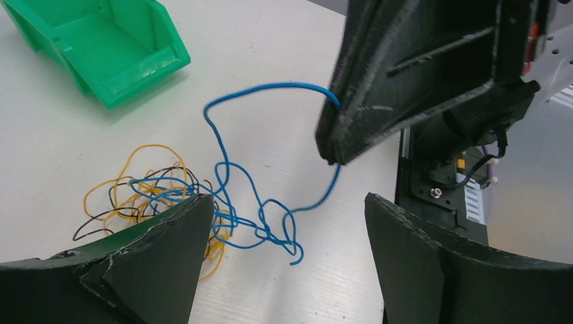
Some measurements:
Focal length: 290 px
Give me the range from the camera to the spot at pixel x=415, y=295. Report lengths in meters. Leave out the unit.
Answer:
0.087
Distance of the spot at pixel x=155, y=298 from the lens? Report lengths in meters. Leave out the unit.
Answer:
0.088
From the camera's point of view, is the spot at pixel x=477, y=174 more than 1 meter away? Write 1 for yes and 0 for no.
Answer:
0
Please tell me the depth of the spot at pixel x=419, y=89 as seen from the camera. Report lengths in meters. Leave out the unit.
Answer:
0.122
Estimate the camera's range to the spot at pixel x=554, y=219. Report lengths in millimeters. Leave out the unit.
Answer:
433
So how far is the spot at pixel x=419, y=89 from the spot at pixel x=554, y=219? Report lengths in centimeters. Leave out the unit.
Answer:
47.4
